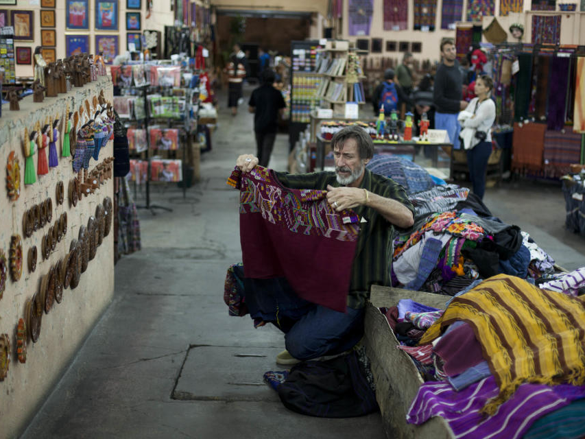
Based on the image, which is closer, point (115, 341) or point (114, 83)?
point (115, 341)

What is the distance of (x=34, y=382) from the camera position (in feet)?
13.4

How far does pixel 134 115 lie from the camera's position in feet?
28.7

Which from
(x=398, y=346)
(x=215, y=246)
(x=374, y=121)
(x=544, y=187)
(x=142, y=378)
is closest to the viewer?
(x=398, y=346)

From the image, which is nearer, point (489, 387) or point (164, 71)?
point (489, 387)

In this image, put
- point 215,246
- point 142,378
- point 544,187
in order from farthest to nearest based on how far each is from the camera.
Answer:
point 544,187 → point 215,246 → point 142,378

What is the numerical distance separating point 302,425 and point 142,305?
7.73 ft

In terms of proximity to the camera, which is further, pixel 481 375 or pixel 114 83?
pixel 114 83

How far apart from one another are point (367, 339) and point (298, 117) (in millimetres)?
9049

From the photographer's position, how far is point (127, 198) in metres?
7.15

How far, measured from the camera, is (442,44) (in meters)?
10.8

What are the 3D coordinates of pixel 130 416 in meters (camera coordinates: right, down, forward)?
(-0.89, 1.08, 4.18)

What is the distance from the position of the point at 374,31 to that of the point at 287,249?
16.4m

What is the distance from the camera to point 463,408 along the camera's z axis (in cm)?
317

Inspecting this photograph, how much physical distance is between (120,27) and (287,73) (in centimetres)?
709

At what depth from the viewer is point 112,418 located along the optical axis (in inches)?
163

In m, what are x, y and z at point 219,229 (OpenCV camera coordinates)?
(-0.83, 0.11, 8.67)

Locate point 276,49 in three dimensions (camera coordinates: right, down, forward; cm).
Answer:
(-67, -723, 3220)

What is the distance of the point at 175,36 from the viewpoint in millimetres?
12646

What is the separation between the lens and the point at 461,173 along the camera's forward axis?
11193mm

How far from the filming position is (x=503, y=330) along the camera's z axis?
3.32 metres

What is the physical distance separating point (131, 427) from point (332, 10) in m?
18.1

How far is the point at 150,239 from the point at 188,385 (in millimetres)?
3733
